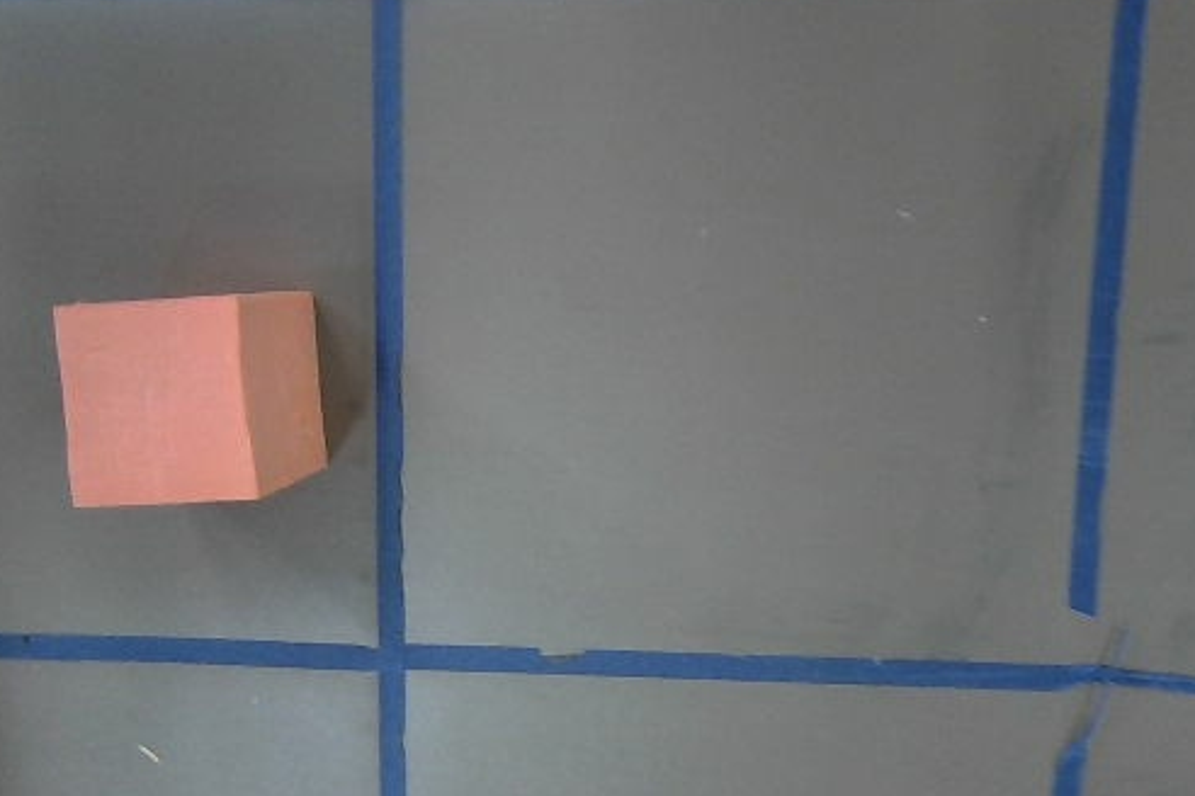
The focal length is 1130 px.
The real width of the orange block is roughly 79 millimetres.
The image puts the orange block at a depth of 336 millimetres.
